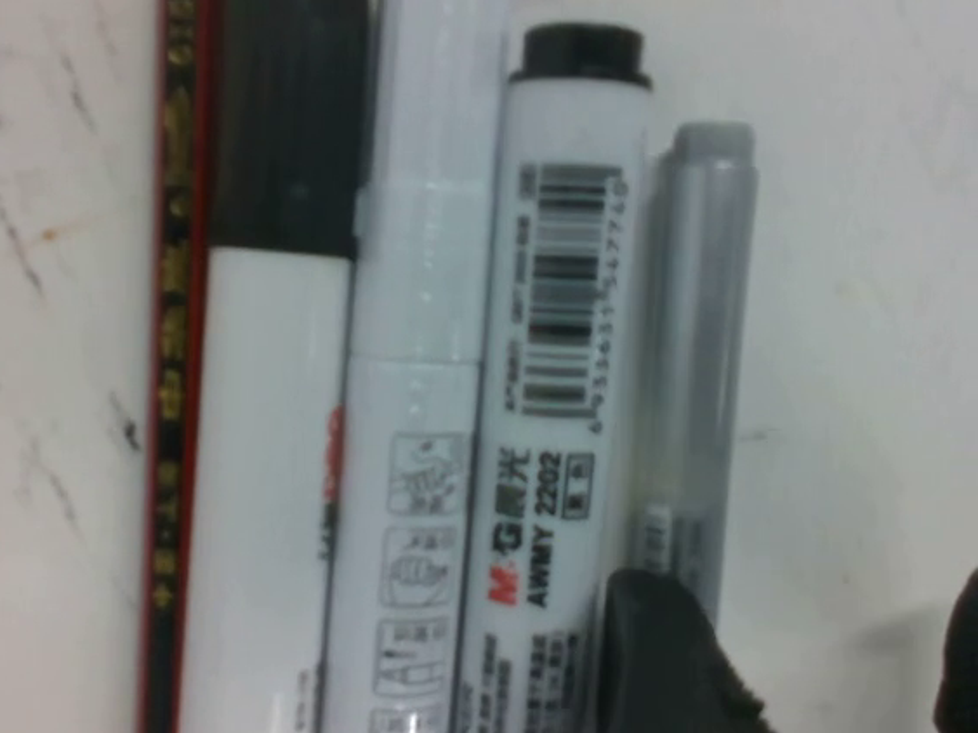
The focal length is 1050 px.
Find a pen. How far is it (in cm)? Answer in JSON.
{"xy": [697, 348], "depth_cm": 11.5}
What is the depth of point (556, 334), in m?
0.10
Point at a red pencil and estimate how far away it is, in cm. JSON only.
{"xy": [178, 435], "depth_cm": 12.2}
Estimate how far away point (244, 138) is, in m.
0.10
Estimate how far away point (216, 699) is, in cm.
11.6
